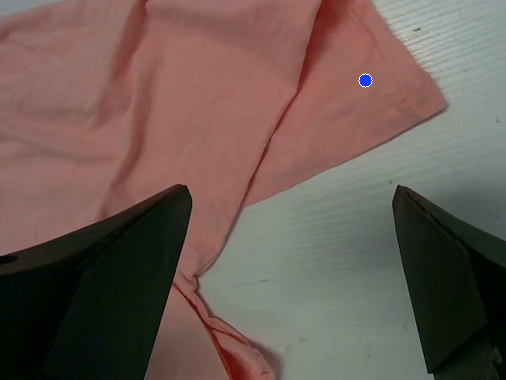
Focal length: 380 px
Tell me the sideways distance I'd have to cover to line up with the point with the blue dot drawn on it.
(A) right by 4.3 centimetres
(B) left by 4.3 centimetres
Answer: A
